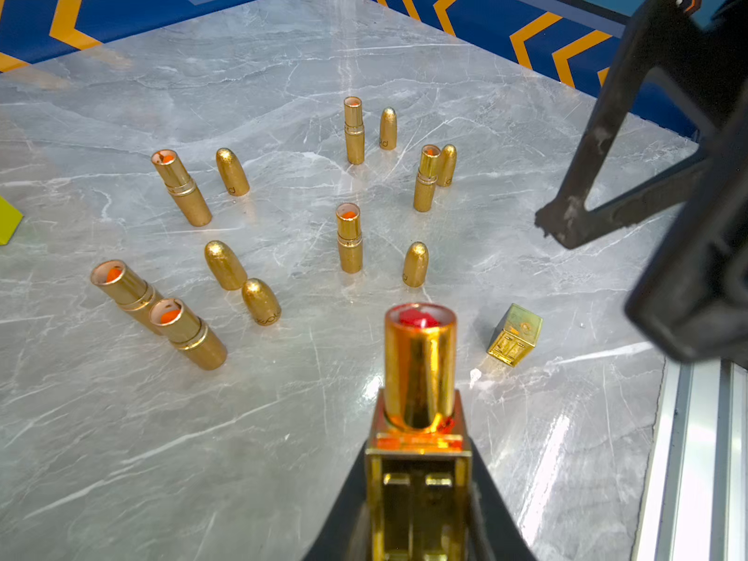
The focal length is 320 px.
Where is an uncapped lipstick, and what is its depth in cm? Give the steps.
Location: (420, 370)
Endpoints: (370, 432), (466, 432)
Span in the image = 466 − 370 = 96 px
Actual span ≈ 2.2 cm
Distance = focal length × actual span ÷ span in the image = 320 × 2.2 ÷ 96 = 7.3 cm
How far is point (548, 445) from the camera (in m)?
0.21
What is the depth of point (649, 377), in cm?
24.5
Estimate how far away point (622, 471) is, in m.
0.21
